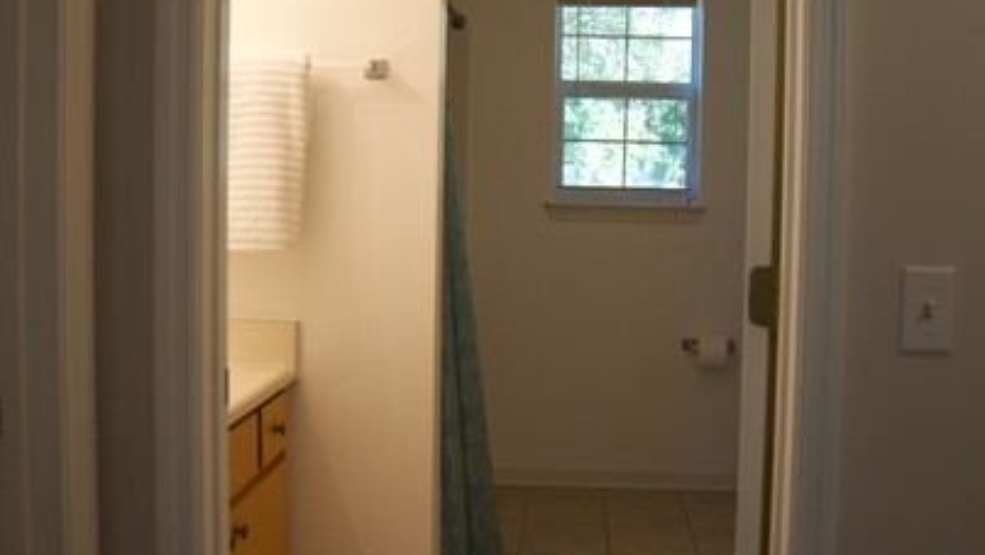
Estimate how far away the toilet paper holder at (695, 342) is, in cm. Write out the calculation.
Opposite edges: (680, 346), (738, 346)
Real span ≈ 24.3 cm
Span in pixels = 738 - 680 = 58 px
Focal length ≈ 820 px
Depth = focal length · real span / span in pixels = 820 · 24.3 / 58 = 343.6 cm
